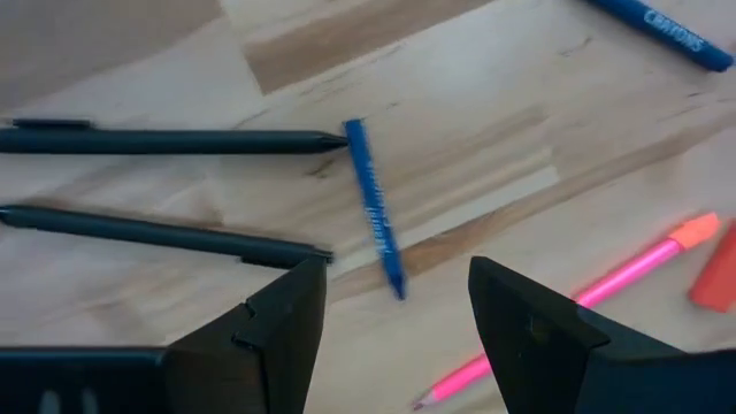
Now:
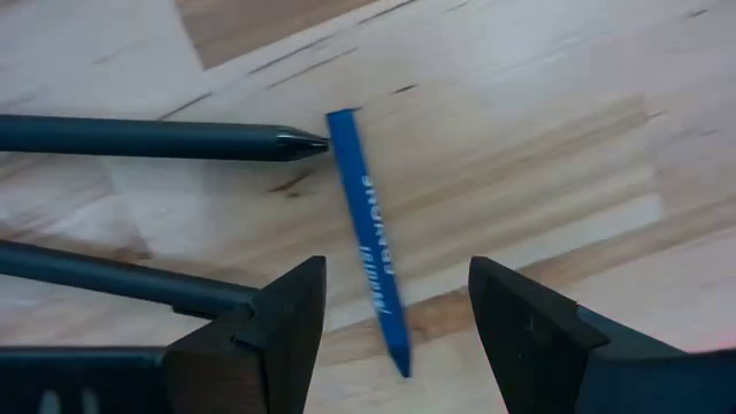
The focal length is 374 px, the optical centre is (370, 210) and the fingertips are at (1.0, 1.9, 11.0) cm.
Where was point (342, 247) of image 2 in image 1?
[355, 210]
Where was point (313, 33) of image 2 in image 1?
[336, 71]
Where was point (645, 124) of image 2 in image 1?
[544, 121]
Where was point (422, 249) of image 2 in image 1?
[409, 209]
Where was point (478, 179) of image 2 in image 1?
[443, 161]
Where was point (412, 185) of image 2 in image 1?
[401, 166]
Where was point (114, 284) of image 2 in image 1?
[202, 243]
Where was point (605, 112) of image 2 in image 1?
[518, 114]
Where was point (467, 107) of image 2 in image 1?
[433, 115]
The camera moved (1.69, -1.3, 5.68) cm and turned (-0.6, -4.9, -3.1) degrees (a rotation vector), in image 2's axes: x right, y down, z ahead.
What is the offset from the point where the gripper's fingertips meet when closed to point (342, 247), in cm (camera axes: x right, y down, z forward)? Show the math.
Same point in image 1: (355, 210)
Lens distortion: small
With the camera's turn undone = (355, 210) rotated by (0.6, 4.9, 3.1) degrees = (387, 206)
Parallax in x = 387 - 342 = 45 px
Pixels from centre = 387 - 370 = 17 px
Depth = (focal length · move right - pixels from centre · move ahead) / parallax = (374 · 1.69 - 17 · 5.68) / 45 = (632.06 - 96.56) / 45 = 535.5 / 45 = 11.9 cm
Right of the camera = (x - centre x) · depth / focal length = (342 - 370) · 11.9 / 374 = -0.9 cm
Down from the camera = (y - centre y) · depth / focal length = (247 - 210) · 11.9 / 374 = 1.2 cm
Offset = (right, down, depth) - fingertips = (-0.9, 1.2, 11.9) - (1.0, 1.9, 11.0) = (-1.9, -0.7, 0.9) cm
Is that point where the fingertips would close? maybe
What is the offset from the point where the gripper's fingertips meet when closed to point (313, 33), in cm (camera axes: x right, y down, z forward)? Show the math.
Same point in image 1: (336, 71)
Lens distortion: small
With the camera's turn undone = (336, 71) rotated by (0.6, 4.9, 3.1) degrees = (376, 66)
Parallax in x = 376 - 313 = 63 px
Pixels from centre = 376 - 370 = 6 px
Depth = (focal length · move right - pixels from centre · move ahead) / parallax = (374 · 1.69 - 6 · 5.68) / 63 = (632.06 - 34.08) / 63 = 597.98 / 63 = 9.5 cm
Right of the camera = (x - centre x) · depth / focal length = (313 - 370) · 9.5 / 374 = -1.4 cm
Down from the camera = (y - centre y) · depth / focal length = (33 - 210) · 9.5 / 374 = -4.5 cm
Offset = (right, down, depth) - fingertips = (-1.4, -4.5, 9.5) - (1.0, 1.9, 11.0) = (-2.4, -6.4, -1.5) cm
Is that point where the fingertips would close? no
